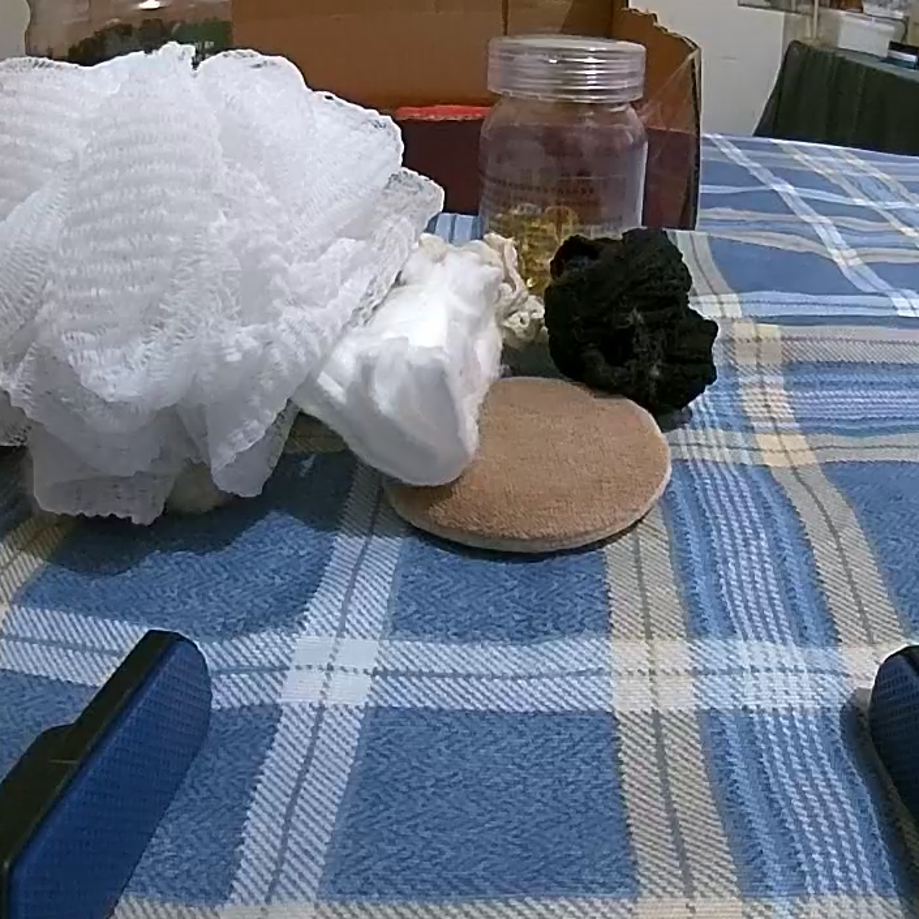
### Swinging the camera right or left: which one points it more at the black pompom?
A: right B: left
A: right

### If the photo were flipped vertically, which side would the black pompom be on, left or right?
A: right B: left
A: right

